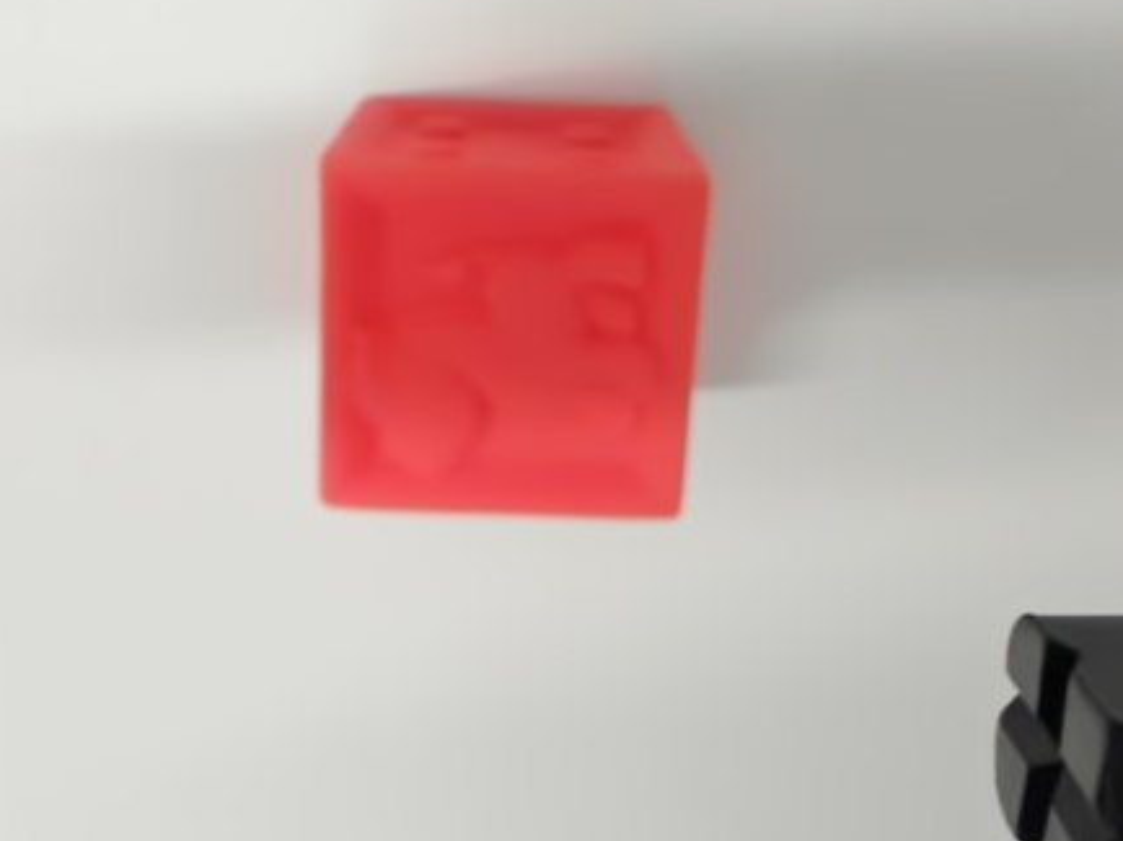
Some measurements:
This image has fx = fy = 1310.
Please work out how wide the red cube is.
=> approximately 53 millimetres
